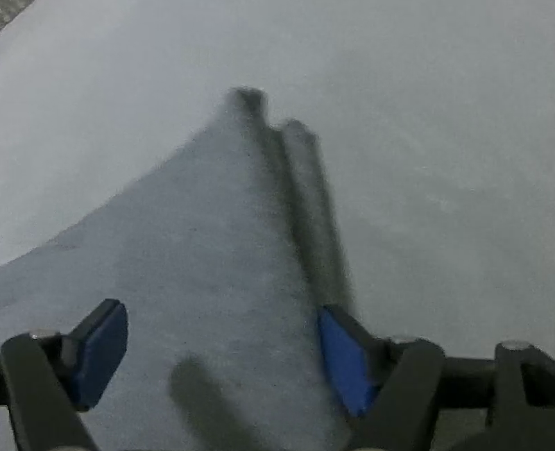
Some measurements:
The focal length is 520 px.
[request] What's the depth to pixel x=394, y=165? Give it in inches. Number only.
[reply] 9.0
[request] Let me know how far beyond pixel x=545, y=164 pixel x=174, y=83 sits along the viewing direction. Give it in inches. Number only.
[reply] 8.7
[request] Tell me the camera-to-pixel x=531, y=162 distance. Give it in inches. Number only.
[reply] 7.5
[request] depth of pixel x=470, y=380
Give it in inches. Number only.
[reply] 3.4
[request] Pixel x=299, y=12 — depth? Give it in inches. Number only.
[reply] 14.3
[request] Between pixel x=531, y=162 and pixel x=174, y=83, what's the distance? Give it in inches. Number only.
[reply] 11.8
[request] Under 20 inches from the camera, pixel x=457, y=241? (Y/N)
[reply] Y.
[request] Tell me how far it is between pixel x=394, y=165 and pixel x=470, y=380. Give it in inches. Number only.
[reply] 6.0
